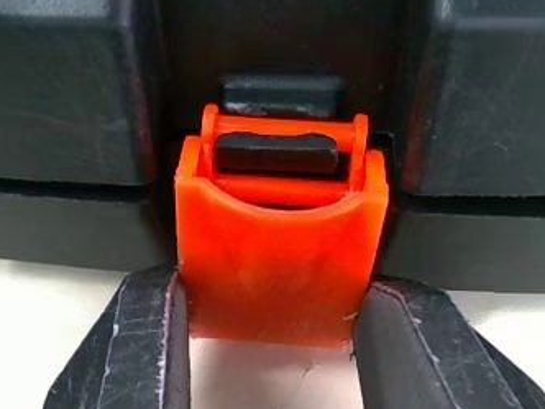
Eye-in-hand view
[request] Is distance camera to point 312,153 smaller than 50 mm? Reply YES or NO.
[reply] NO
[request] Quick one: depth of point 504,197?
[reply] about 91 mm
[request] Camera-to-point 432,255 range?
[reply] about 101 mm
